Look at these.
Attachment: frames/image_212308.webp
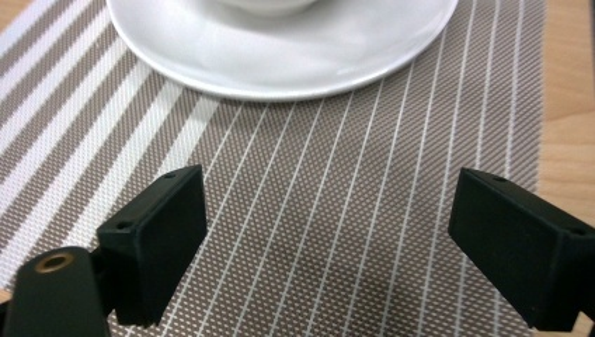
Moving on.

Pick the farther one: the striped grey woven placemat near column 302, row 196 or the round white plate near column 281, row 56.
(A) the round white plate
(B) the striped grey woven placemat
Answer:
(A) the round white plate
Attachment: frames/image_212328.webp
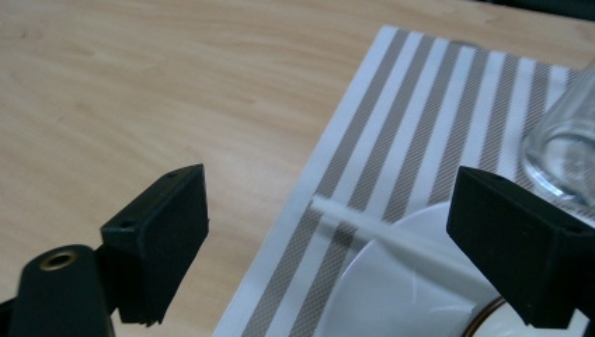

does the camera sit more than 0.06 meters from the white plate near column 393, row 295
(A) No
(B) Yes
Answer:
(B) Yes
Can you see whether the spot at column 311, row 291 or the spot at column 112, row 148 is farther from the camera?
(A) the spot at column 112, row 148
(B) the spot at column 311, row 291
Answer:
(A) the spot at column 112, row 148
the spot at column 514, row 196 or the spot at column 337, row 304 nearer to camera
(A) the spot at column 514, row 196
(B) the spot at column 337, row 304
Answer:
(A) the spot at column 514, row 196
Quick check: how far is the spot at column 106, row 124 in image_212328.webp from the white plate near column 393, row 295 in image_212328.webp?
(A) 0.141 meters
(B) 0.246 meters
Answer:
(B) 0.246 meters
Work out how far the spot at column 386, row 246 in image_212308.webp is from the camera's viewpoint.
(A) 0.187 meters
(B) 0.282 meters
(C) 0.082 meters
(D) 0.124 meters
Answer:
(D) 0.124 meters
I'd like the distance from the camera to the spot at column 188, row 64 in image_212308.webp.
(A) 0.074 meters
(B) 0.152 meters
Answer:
(B) 0.152 meters
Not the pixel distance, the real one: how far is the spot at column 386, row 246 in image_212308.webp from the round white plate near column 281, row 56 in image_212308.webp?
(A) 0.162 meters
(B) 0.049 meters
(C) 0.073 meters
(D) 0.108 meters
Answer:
(D) 0.108 meters
